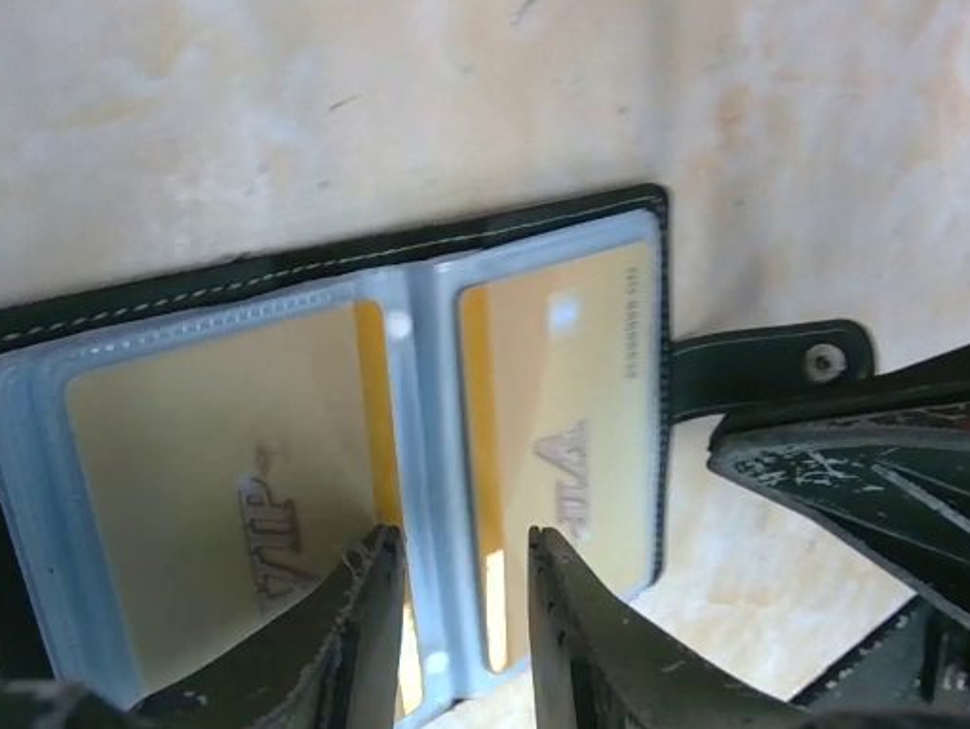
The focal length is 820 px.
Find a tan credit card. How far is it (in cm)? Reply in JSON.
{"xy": [232, 431], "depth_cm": 12.7}
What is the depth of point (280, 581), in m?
0.138
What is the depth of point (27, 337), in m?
0.107
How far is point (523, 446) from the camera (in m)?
0.168
